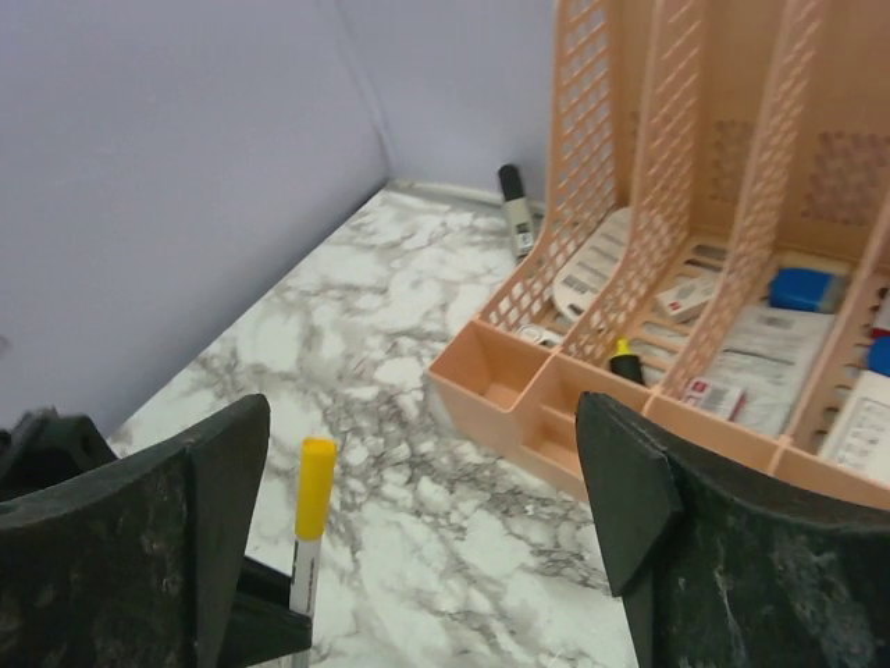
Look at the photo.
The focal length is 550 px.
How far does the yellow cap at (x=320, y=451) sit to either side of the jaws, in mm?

37 mm to the left.

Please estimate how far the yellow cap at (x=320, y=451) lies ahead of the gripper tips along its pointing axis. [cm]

0.9 cm.

